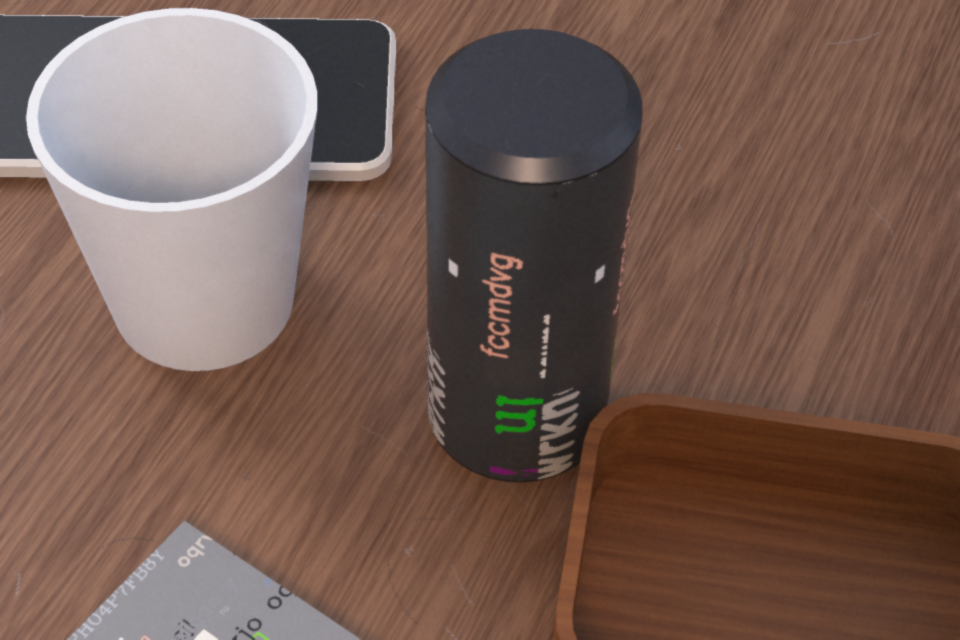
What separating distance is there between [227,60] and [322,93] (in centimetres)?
8.4

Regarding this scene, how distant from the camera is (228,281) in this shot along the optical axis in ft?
1.686

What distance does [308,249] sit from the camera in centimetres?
58.3

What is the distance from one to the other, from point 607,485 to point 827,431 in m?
0.066

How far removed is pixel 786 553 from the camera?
0.511 metres

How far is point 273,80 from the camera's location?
0.529 metres

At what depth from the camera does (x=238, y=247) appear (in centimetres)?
50.2

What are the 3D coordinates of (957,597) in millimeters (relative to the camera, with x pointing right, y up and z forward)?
(133, -77, 503)

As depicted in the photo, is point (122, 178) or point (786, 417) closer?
point (786, 417)

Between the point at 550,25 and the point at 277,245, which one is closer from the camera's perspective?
the point at 277,245

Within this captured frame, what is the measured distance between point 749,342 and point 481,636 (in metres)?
0.133

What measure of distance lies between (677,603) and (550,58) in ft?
0.515

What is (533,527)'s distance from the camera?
1.701 ft

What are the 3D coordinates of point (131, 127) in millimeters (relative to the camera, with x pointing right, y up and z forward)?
(-105, 58, 546)

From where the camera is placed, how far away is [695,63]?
0.641 metres

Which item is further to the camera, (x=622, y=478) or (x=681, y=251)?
(x=681, y=251)

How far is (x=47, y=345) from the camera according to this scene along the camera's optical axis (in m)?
0.557
